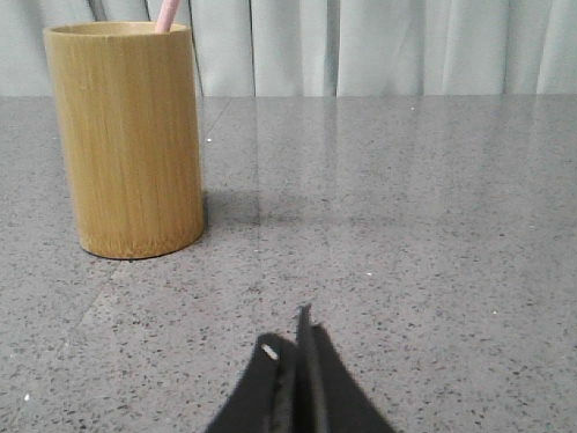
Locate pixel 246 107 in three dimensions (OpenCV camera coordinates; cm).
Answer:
(-5.2, -13.6, 70.9)

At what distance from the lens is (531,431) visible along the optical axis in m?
0.215

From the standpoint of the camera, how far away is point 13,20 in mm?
730

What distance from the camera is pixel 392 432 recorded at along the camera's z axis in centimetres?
7.8

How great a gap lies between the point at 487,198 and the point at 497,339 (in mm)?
178

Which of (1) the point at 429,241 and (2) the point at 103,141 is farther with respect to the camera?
(1) the point at 429,241

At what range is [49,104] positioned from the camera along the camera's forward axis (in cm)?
73.3

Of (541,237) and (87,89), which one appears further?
(541,237)

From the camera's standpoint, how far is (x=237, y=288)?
1.022ft

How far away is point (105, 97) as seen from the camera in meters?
0.305

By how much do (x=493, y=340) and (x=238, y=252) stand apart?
6.10 inches

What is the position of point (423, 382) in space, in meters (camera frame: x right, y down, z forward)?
(0.057, 0.070, 0.241)

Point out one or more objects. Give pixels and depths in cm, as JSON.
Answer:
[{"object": "bamboo cylinder", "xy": [132, 136], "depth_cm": 31.5}]

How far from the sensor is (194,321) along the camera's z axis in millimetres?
285

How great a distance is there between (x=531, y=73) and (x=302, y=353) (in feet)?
2.359

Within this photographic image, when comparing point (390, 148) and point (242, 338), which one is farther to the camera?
point (390, 148)

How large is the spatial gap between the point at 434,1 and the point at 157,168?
49.5 cm

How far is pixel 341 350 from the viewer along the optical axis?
0.261 m
